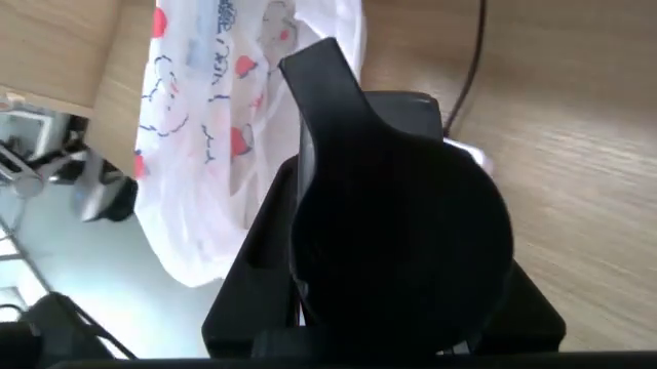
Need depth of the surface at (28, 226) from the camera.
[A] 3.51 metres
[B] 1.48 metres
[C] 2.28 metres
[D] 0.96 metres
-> C
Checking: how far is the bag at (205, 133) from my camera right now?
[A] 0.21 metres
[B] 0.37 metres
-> B
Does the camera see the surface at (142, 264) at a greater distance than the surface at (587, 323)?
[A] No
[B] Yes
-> B
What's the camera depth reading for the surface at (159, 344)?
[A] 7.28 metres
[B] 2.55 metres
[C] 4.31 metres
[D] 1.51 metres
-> D
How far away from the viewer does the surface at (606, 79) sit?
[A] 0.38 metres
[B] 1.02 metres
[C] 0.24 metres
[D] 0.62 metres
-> C
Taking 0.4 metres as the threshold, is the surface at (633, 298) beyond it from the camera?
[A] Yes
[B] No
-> B
